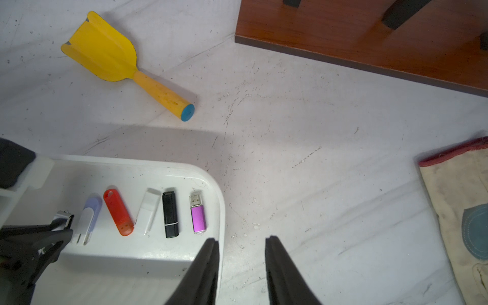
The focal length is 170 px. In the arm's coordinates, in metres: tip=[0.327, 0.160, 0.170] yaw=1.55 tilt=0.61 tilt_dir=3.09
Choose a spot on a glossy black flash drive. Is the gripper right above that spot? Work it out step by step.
Glossy black flash drive: pixel (171, 231)
Spot straight below the gripper: (240, 203)
Gap right in the picture ≈ -0.091 m
Gap up in the picture ≈ -0.034 m
Picture right, in the arm's axes = (cos(yaw), sin(yaw)) = (cos(1.55), sin(1.55)) = (0.021, 1.000)
Picture up, in the arm's axes = (-sin(yaw), cos(yaw)) = (-1.000, 0.021)
Move = gap right × picture right + gap up × picture up = -0.091 × (0.021, 1.000) + (-0.034) × (-1.000, 0.021) = (0.032, -0.092) m
Goal = tip + move = (0.327, 0.160) + (0.032, -0.092) = (0.359, 0.068) m
Length of the move = √(0.032² + (-0.092)²) = 0.097 m
Lined up (within 0.02 m)? 0.097 ≥ 0.02, so no
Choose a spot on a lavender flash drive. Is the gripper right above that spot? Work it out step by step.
Lavender flash drive: pixel (195, 199)
Spot straight below the gripper: (240, 203)
Gap right in the picture ≈ -0.062 m
Gap up in the picture ≈ 0.005 m
Picture right, in the arm's axes = (cos(yaw), sin(yaw)) = (cos(1.55), sin(1.55)) = (0.021, 1.000)
Picture up, in the arm's axes = (-sin(yaw), cos(yaw)) = (-1.000, 0.021)
Move = gap right × picture right + gap up × picture up = -0.062 × (0.021, 1.000) + 0.005 × (-1.000, 0.021) = (-0.006, -0.062) m
Goal = tip + move = (0.327, 0.160) + (-0.006, -0.062) = (0.321, 0.098) m
Length of the move = √((-0.006)² + (-0.062)²) = 0.062 m
Lined up (within 0.02 m)? 0.062 ≥ 0.02, so no
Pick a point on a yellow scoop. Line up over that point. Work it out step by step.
Yellow scoop: pixel (97, 46)
Spot straight below the gripper: (240, 203)
Gap right in the picture ≈ -0.212 m
Gap up in the picture ≈ 0.212 m
Picture right, in the arm's axes = (cos(yaw), sin(yaw)) = (cos(1.55), sin(1.55)) = (0.021, 1.000)
Picture up, in the arm's axes = (-sin(yaw), cos(yaw)) = (-1.000, 0.021)
Move = gap right × picture right + gap up × picture up = -0.212 × (0.021, 1.000) + 0.212 × (-1.000, 0.021) = (-0.216, -0.208) m
Goal = tip + move = (0.327, 0.160) + (-0.216, -0.208) = (0.111, -0.048) m
Length of the move = √((-0.216)² + (-0.208)²) = 0.300 m
Lined up before moving (within 0.02 m)? 0.300 ≥ 0.02, so no
